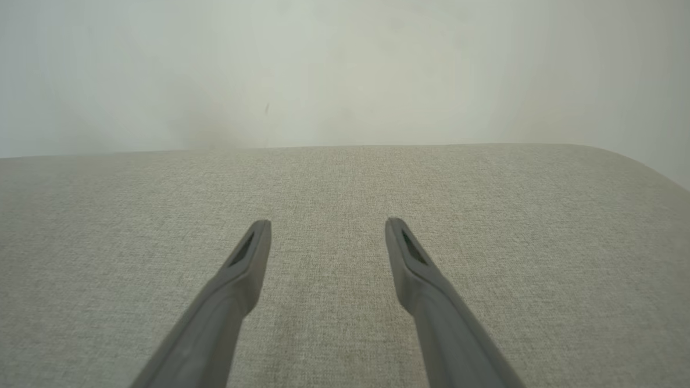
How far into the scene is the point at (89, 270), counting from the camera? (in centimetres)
Approximately 17.0 cm.
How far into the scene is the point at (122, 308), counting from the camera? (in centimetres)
Approximately 14.7 cm.
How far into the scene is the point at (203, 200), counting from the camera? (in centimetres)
Approximately 23.6 cm.
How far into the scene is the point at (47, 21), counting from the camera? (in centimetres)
Approximately 44.3 cm.
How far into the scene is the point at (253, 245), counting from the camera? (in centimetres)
Approximately 9.4 cm.
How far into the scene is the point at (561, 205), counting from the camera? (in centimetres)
Approximately 23.1 cm.
